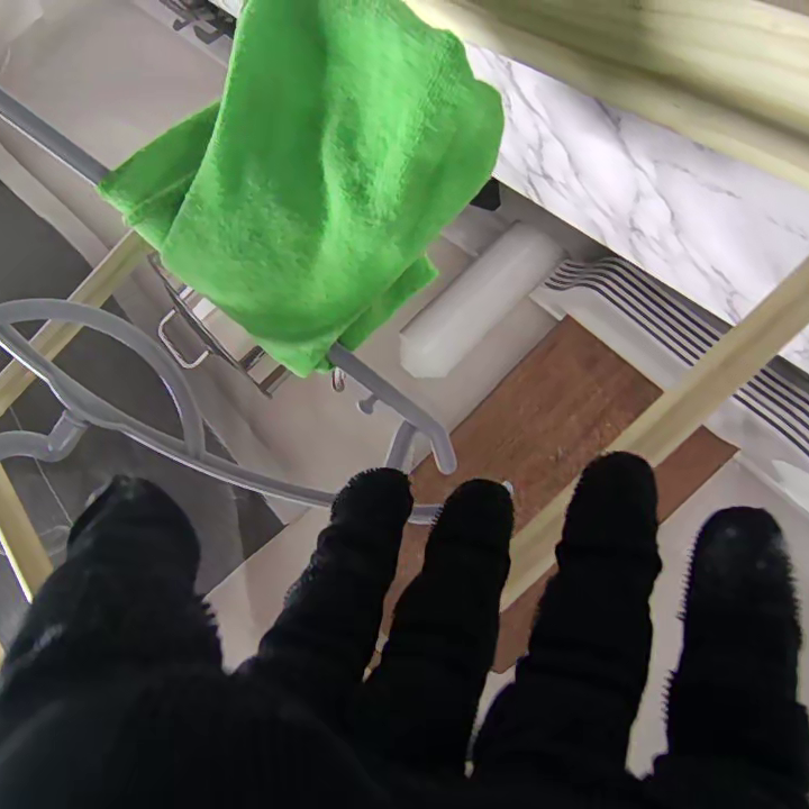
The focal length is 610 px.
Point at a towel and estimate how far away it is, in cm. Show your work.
Position in the image: (292, 198)
Edge pixels: (226, 84), (425, 247)
Size in pixels = √((425 − 226)² + (247 − 84)²) = 257 px
Actual size ≈ 10.3 cm
Distance = focal length × actual size ÷ size in pixels = 610 × 10.3 ÷ 257 = 24.4 cm
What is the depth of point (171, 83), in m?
0.73
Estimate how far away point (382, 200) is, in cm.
24.6
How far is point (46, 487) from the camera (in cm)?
64.4
